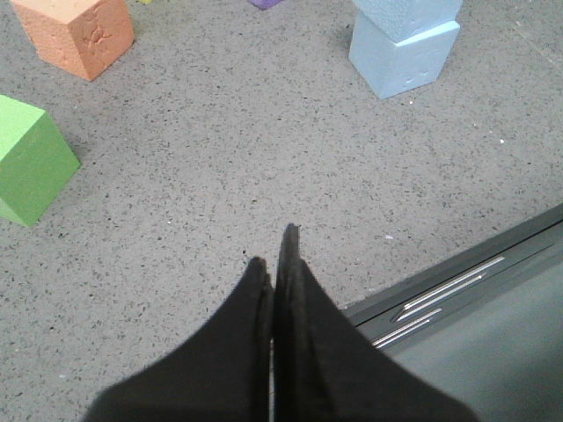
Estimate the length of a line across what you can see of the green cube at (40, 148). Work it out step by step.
Physical span ≈ 7.9 cm
Edge pixels: (40, 108), (40, 217)
Span in pixels = 217 − 108 = 109 px
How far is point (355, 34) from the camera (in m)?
0.376
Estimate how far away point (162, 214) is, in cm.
31.6
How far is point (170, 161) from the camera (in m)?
0.341
